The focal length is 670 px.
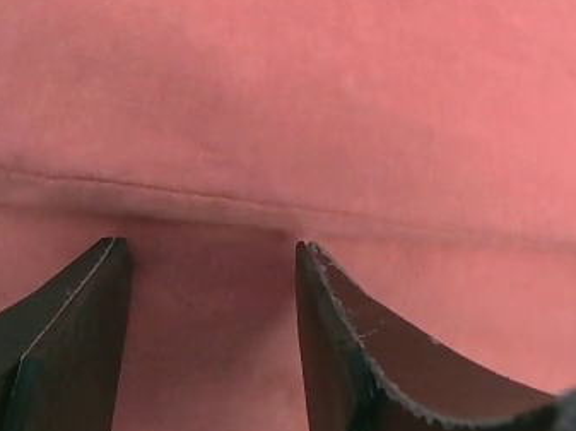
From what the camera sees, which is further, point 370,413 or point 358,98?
point 358,98

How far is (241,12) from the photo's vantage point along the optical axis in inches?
5.78

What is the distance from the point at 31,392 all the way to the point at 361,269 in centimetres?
10.2

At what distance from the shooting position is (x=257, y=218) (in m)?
0.15

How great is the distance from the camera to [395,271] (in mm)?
169

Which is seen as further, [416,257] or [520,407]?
[416,257]

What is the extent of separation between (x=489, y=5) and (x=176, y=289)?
10.3 cm

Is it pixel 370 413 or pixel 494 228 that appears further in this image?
pixel 494 228

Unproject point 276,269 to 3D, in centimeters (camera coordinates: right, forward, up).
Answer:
(-0.3, 16.1, -1.3)

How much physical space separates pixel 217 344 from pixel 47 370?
79 mm

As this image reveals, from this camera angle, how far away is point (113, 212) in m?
0.15

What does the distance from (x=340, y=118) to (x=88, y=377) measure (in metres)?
0.08

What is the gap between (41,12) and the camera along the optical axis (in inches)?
5.25

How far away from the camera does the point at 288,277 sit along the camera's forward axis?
16.3 centimetres

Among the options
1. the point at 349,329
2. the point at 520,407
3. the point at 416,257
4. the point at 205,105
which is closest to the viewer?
the point at 520,407

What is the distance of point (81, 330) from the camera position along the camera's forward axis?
10.2 cm

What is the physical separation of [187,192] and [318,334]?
0.177 ft

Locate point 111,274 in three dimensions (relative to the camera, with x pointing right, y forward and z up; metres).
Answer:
(-0.033, 0.126, -0.011)

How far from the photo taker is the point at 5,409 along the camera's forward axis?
0.07 metres

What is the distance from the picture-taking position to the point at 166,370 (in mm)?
158

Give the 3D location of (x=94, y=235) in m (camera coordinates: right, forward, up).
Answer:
(-0.043, 0.148, -0.004)

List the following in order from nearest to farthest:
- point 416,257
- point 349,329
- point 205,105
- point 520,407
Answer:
point 520,407 → point 349,329 → point 205,105 → point 416,257

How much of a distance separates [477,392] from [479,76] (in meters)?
0.11
